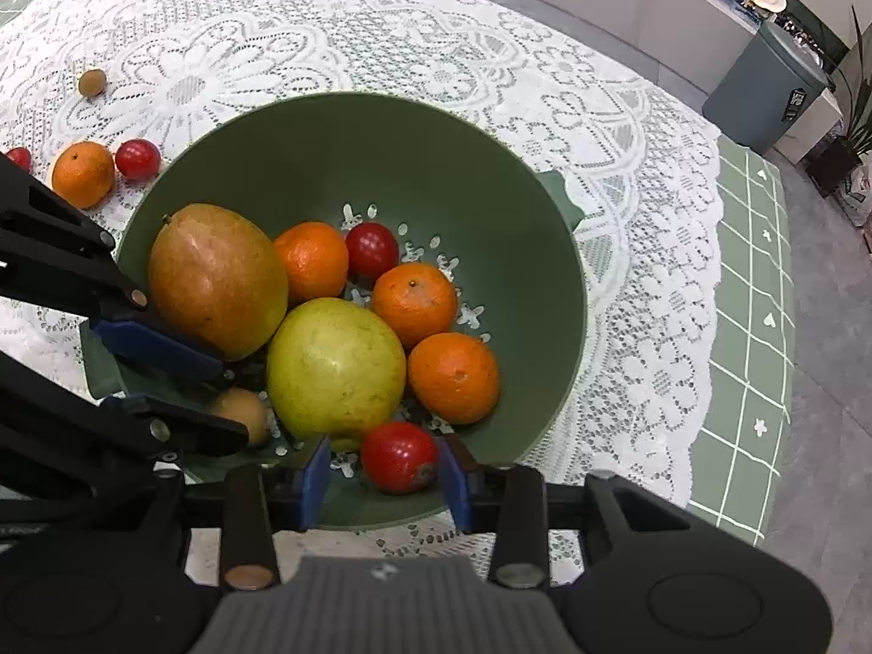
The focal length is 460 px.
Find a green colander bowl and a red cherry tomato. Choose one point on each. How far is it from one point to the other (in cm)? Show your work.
Green colander bowl: at (516, 216), depth ≈ 21.6 cm
Red cherry tomato: at (399, 458), depth ≈ 16.6 cm
Gap in the image plane ≈ 11.9 cm
Depth gap = 21.6 - 16.6 = 5.0 cm
Total distance = √(gap in the image plane² + depth gap²) = √(11.9² + 5.0²) = 12.9 cm
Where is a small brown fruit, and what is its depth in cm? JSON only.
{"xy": [91, 84], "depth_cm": 29.3}
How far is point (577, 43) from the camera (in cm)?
38.9
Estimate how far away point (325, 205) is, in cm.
26.3
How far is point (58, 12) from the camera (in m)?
0.368
